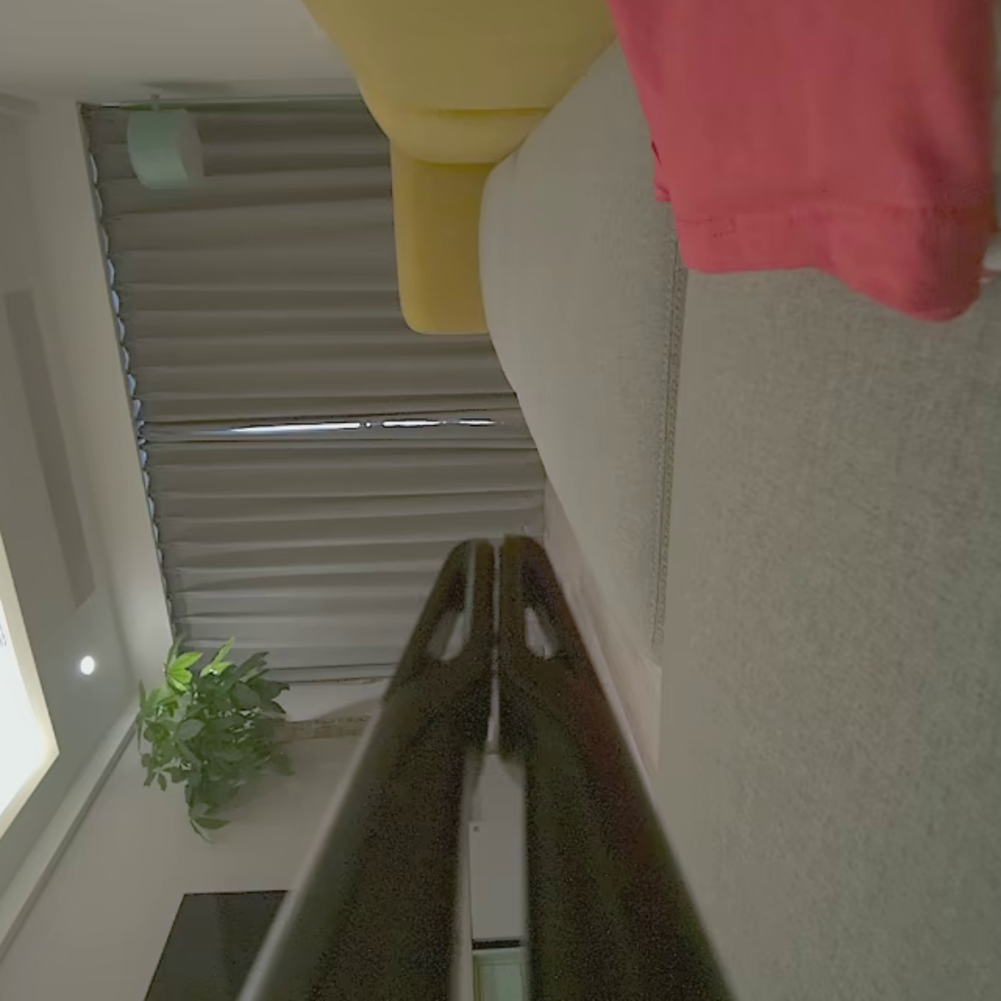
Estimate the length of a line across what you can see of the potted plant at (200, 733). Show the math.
Physical span ≈ 73.4 cm
Edges: (145, 777), (271, 679)
Span in the image = sqrt((271 - 145)^2 + (777 - 679)^2) = 160 px
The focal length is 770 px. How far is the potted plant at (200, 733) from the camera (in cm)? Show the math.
Distance = focal length * physical span / span in the image = 770 * 73.4 / 160 = 353.2 cm
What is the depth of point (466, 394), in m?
3.79
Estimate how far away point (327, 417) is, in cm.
379.5
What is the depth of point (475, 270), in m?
2.72
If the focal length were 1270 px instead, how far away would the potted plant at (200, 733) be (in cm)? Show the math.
Distance = focal length * physical span / span in the image = 1270 * 73.4 / 160 = 582.6 cm
